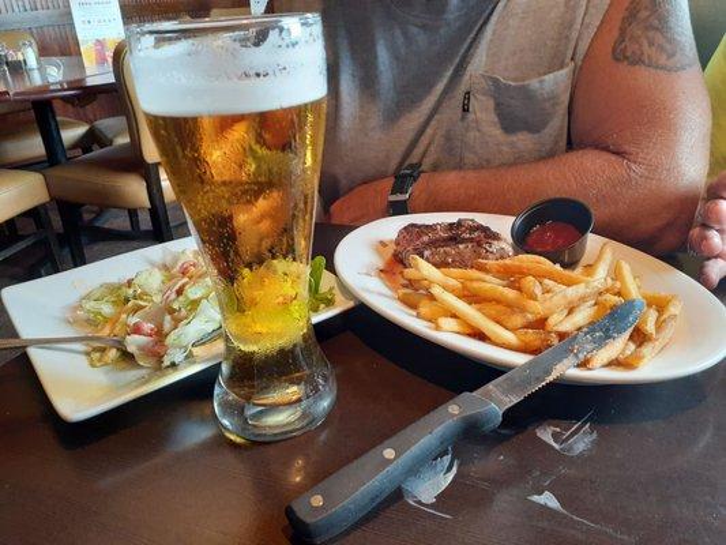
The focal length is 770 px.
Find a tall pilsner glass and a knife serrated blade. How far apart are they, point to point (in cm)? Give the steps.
Tall pilsner glass: pixel (248, 198), depth: about 35.9 cm
Knife serrated blade: pixel (560, 357), depth: about 38.8 cm
Offset across the image: about 17.1 cm
Depth offset = 38.8 - 35.9 = 2.9 cm
Total distance = sqrt(offset across the image^2 + depth offset^2) = sqrt(17.1^2 + 2.9^2) = 17.3 cm
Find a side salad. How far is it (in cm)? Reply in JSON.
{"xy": [165, 312], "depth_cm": 45.2}
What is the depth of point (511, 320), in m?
0.43
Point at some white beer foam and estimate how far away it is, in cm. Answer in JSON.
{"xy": [229, 74], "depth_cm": 32.9}
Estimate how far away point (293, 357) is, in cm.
40.2
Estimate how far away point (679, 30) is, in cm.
65.7
